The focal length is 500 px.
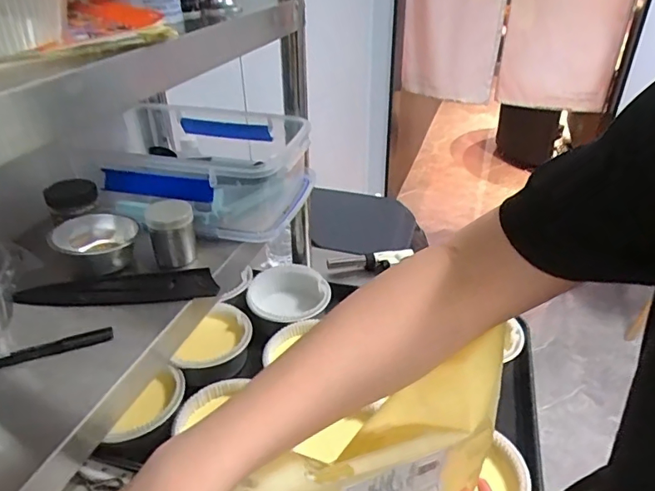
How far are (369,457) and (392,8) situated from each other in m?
2.182

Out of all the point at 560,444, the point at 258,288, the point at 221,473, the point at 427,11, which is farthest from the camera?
the point at 427,11

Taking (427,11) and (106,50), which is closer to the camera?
(106,50)

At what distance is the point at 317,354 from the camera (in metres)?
0.290

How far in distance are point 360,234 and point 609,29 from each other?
1.329 m

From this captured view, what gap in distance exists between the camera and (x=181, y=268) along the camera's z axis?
58.6 cm

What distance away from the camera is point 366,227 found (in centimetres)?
138.0

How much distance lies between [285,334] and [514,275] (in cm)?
47.9

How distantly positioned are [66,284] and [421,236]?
40.61 inches

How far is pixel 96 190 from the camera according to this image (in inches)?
24.31

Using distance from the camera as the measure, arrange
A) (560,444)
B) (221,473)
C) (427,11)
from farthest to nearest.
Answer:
(427,11) → (560,444) → (221,473)

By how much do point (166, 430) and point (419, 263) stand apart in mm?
448

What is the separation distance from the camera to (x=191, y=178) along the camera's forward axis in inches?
23.43

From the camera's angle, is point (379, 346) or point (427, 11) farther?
point (427, 11)

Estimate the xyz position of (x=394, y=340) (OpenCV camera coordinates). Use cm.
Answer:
(4.0, 5.8, 29.8)

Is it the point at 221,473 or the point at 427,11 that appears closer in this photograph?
the point at 221,473

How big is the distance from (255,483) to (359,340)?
98 millimetres

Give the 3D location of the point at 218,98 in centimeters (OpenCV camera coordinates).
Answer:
(-15.5, -20.9, 71.4)

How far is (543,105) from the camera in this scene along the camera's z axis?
205.0 centimetres

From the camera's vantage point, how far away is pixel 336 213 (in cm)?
136.6

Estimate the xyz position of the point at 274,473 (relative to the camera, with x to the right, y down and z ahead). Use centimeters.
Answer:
(-3.0, 13.0, 28.4)

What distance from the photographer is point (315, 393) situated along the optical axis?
28.0 cm

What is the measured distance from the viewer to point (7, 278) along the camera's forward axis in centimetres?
47.0
